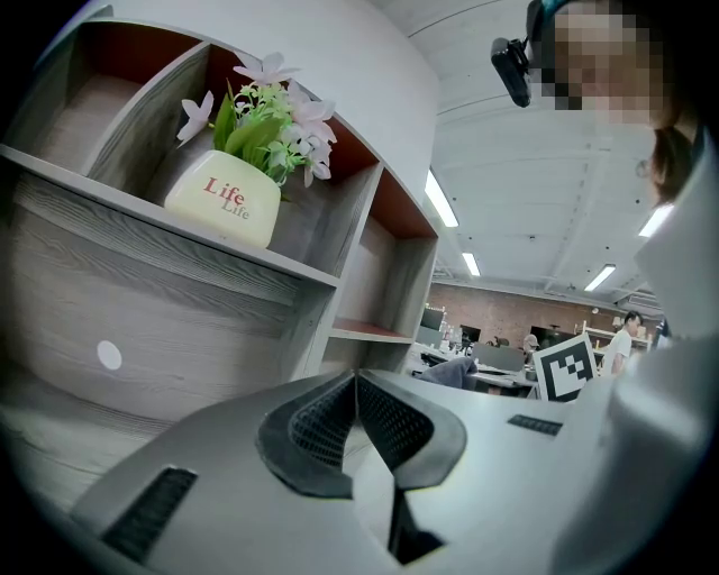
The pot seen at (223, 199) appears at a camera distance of 0.12 m.
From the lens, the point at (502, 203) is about 1.77 m away.
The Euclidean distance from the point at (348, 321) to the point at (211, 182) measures 0.32 m.
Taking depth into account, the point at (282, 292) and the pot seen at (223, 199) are 0.19 m apart.
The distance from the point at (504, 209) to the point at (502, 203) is 0.13 m.
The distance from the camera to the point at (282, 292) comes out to 0.28 m.
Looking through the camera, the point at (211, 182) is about 0.11 m away.
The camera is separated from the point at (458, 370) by 0.18 m.
